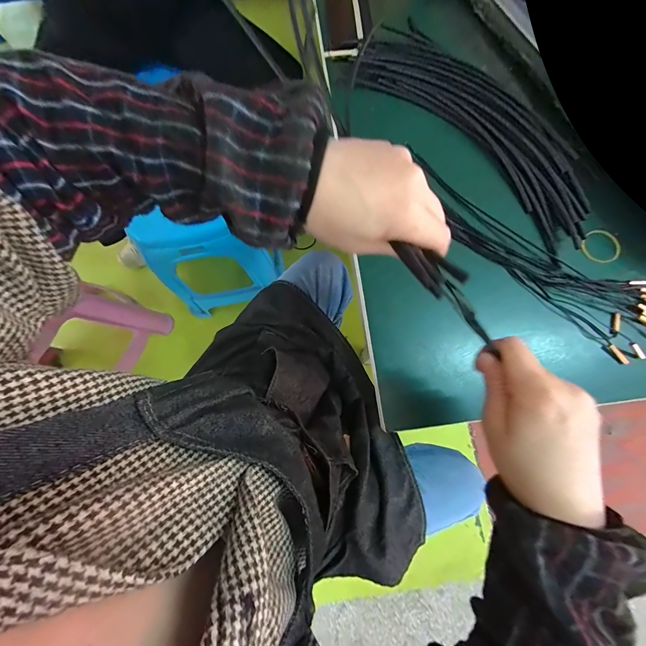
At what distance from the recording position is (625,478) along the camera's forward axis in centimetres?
95.1

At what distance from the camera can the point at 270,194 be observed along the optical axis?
0.549ft

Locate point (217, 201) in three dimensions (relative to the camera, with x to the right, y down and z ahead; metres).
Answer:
(-0.062, -0.071, 0.171)

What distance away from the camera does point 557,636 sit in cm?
16.3

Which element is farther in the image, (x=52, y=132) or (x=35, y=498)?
(x=52, y=132)

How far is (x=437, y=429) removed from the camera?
0.663 m

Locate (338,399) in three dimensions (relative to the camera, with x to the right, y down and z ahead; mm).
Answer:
(30, 145, 548)

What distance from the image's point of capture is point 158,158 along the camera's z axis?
173 mm

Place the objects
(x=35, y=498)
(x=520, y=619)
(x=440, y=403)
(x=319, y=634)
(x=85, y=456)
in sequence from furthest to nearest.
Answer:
(x=319, y=634), (x=440, y=403), (x=520, y=619), (x=85, y=456), (x=35, y=498)

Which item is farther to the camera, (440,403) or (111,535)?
(440,403)

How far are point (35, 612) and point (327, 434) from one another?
369 mm

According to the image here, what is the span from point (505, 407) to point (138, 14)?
1.153 meters

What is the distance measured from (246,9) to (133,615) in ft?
7.510

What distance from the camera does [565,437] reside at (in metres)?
0.175

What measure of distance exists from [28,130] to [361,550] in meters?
0.559

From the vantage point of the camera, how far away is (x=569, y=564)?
16.3 centimetres

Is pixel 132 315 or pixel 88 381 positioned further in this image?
pixel 132 315

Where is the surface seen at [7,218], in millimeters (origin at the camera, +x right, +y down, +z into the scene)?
(-176, -58, 163)

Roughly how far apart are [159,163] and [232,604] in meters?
0.237

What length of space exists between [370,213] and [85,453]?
0.207 metres

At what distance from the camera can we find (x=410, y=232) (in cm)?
17.9

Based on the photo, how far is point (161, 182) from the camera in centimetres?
18.1

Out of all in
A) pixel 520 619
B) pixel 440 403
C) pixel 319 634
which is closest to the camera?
pixel 520 619
